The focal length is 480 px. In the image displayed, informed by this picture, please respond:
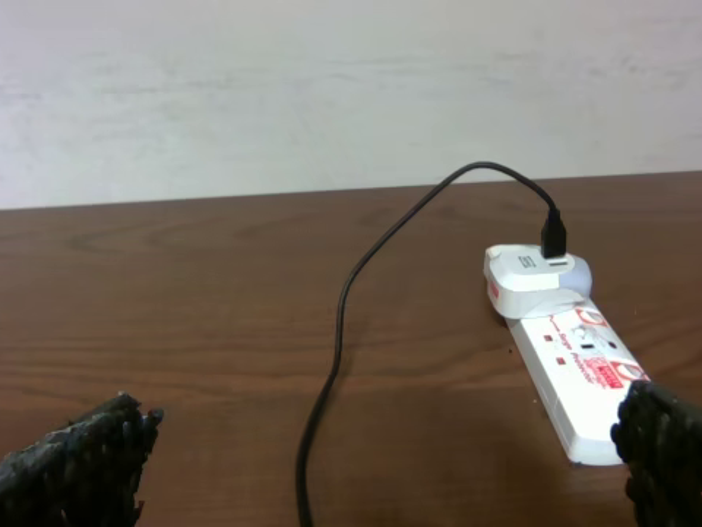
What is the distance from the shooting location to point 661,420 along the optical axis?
0.257 ft

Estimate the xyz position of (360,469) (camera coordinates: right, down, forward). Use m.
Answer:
(0.006, 0.117, 0.270)

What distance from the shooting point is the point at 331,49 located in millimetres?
529

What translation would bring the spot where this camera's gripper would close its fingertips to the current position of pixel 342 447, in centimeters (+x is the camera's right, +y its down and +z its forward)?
(-0.8, 7.5, 18.9)

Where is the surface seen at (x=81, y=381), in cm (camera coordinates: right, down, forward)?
(-19.5, 8.5, 35.0)

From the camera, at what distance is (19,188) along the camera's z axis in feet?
2.029

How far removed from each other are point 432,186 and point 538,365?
0.348 meters

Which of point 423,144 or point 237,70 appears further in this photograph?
point 423,144

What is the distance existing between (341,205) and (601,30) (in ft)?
1.162

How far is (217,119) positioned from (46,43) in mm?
194

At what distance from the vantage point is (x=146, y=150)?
1.939 ft

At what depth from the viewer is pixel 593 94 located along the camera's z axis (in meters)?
0.552

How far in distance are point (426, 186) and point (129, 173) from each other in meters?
0.377

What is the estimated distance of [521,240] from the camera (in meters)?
0.476

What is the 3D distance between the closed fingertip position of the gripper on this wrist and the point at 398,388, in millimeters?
233

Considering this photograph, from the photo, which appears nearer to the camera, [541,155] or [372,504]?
[372,504]

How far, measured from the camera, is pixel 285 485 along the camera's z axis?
0.265 metres

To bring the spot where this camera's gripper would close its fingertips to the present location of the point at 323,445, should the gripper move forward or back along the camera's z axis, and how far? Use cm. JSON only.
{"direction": "forward", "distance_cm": 19.1}

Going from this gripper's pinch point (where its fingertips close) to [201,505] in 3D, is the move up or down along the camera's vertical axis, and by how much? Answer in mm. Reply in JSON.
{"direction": "down", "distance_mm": 97}

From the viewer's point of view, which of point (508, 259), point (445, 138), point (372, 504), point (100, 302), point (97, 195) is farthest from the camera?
point (97, 195)

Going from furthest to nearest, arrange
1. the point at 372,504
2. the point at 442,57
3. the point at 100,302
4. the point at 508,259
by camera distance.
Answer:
1. the point at 442,57
2. the point at 100,302
3. the point at 508,259
4. the point at 372,504

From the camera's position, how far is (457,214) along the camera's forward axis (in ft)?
1.758

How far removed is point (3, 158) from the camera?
59.9 cm

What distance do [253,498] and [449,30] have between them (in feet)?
1.616

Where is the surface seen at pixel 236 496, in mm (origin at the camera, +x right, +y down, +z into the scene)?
(-63, 128, 262)

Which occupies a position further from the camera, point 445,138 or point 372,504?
point 445,138

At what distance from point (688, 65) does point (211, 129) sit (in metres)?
0.567
